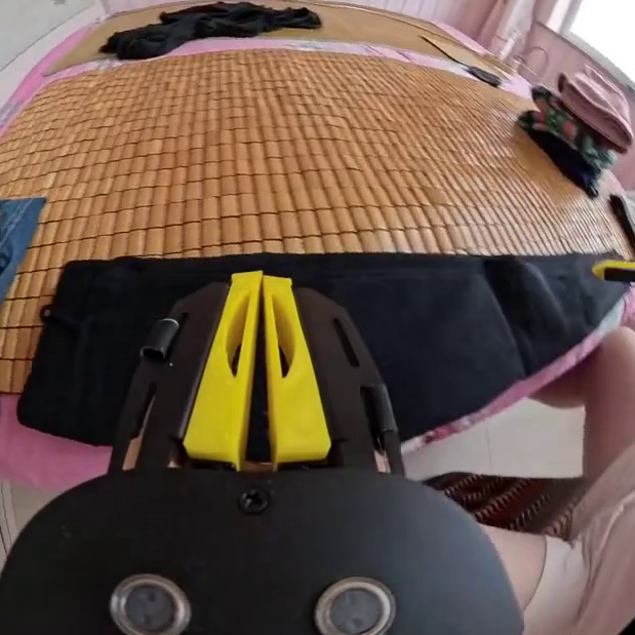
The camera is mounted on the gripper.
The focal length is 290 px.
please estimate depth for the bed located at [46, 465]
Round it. 26 cm
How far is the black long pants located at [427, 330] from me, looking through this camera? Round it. 41 cm
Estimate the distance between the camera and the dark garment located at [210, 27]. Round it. 71 cm
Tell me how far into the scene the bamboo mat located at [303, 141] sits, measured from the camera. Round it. 54 cm
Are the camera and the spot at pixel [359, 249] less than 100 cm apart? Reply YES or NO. YES
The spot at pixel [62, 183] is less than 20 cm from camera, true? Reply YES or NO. NO
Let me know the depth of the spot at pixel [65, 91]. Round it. 51 cm
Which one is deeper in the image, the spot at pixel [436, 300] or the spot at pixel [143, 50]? the spot at pixel [143, 50]
